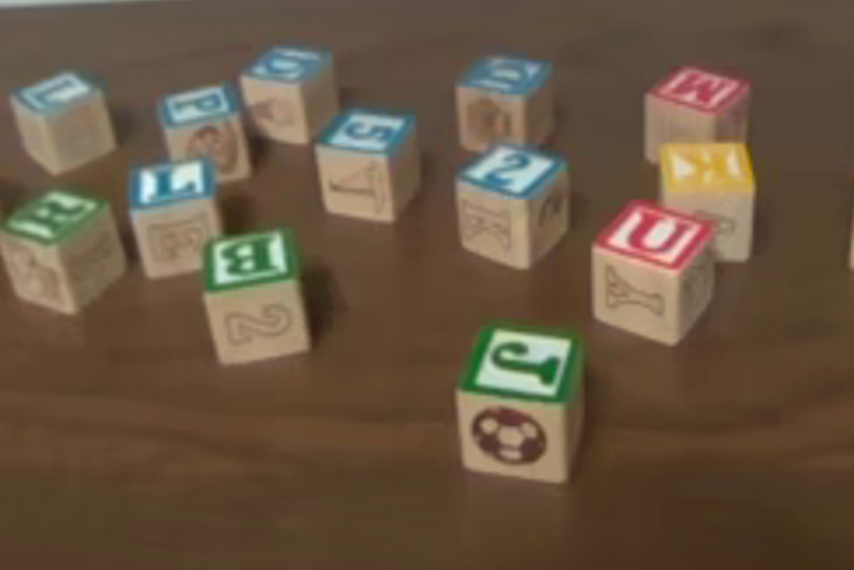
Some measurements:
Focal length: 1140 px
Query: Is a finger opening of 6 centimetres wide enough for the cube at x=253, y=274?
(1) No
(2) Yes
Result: (2) Yes
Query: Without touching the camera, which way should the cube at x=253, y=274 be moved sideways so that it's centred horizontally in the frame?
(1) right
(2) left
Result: (1) right
